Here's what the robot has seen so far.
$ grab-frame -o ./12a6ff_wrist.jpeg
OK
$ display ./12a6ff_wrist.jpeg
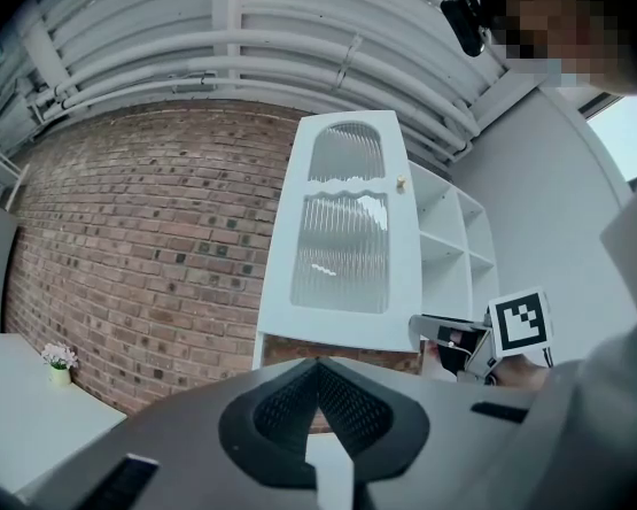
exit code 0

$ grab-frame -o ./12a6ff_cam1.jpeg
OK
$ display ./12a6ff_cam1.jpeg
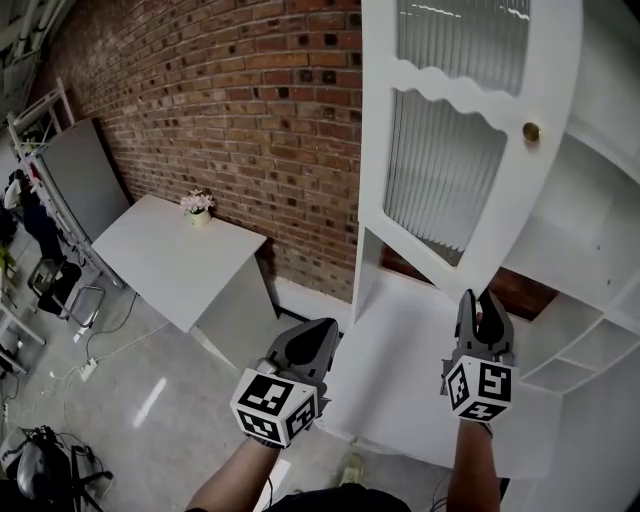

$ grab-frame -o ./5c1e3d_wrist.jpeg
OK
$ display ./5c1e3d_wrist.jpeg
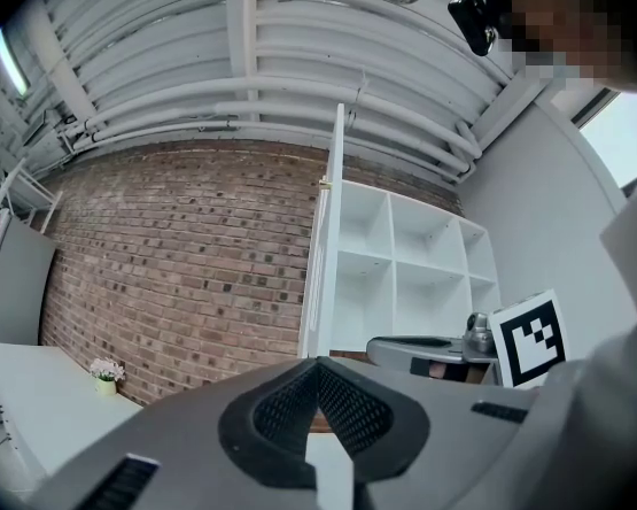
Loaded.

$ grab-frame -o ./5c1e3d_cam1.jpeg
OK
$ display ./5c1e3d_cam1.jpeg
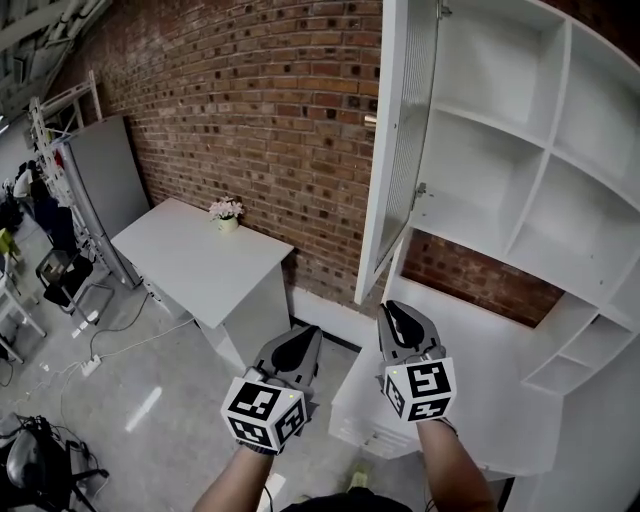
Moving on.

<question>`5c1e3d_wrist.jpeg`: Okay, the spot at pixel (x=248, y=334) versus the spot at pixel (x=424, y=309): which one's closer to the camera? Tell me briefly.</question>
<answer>Closer: the spot at pixel (x=248, y=334)</answer>
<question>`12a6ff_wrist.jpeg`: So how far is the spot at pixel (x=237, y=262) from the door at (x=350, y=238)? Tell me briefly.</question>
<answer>approx 47.6 centimeters</answer>
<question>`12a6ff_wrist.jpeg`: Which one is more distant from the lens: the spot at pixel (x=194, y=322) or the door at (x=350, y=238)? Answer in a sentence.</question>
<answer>The spot at pixel (x=194, y=322) is the more distant one.</answer>
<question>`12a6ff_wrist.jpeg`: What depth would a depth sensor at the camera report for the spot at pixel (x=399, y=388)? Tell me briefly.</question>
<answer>About 6.0 centimeters.</answer>
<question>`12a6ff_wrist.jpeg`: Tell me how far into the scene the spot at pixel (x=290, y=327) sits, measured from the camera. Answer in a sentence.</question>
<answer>The camera is 31.0 centimeters from the spot at pixel (x=290, y=327).</answer>
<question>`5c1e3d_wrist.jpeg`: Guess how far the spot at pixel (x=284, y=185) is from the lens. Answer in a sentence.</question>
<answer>I'd say 100.9 centimeters.</answer>
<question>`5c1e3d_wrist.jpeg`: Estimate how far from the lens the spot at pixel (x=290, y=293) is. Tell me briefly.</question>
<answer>Maybe 79.3 centimeters.</answer>
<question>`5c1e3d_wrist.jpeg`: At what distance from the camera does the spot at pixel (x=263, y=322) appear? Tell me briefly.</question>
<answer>Around 72.6 centimeters.</answer>
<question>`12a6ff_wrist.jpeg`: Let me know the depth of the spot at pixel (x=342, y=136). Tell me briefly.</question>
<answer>Maybe 40.8 centimeters.</answer>
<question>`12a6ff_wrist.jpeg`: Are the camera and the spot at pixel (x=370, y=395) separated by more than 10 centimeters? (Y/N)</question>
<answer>N.</answer>
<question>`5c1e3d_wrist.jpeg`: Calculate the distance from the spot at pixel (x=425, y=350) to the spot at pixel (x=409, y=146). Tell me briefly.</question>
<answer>Close to 130.8 centimeters.</answer>
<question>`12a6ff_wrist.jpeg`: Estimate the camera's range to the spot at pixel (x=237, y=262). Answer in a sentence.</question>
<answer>It's roughly 62.1 centimeters from the lens.</answer>
